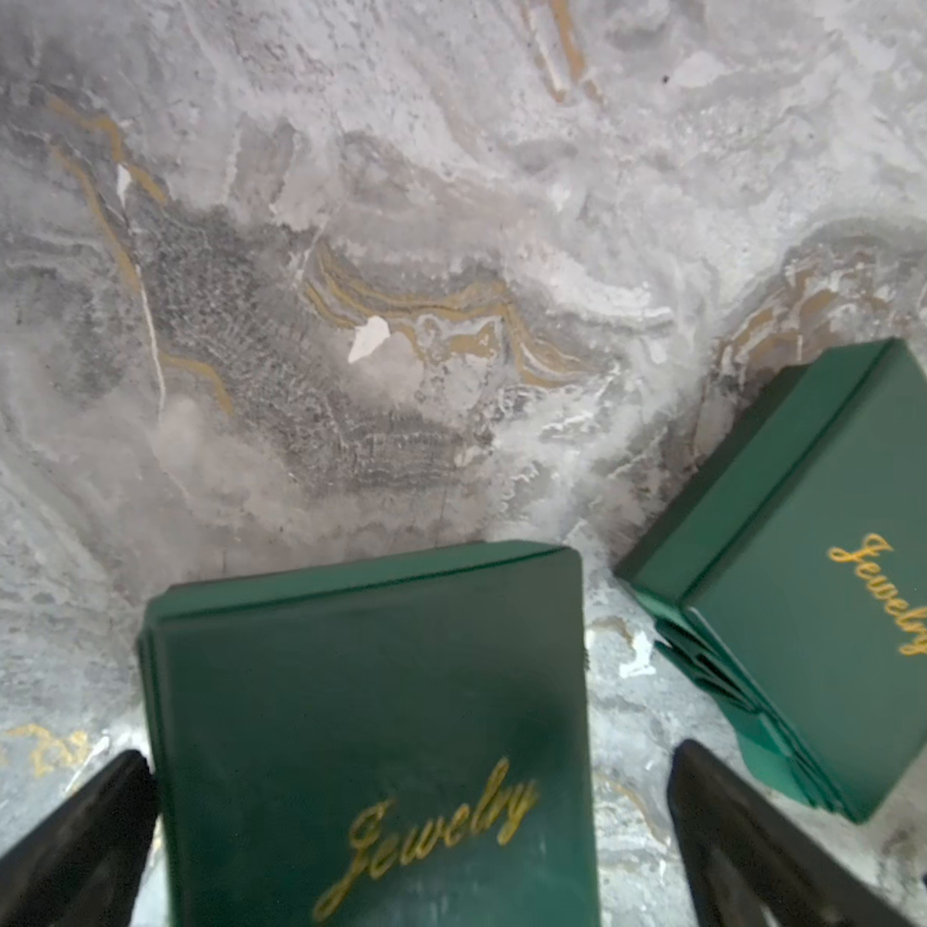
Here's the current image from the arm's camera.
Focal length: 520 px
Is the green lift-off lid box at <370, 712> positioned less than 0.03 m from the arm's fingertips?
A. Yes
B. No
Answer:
A
